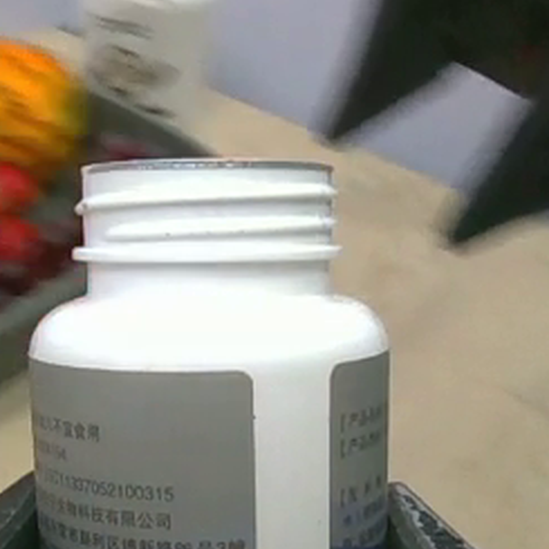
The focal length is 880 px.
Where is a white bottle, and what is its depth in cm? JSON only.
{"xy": [211, 393], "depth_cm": 10.0}
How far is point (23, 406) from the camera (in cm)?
48.1
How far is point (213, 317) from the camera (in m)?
0.104
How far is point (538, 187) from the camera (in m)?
0.316
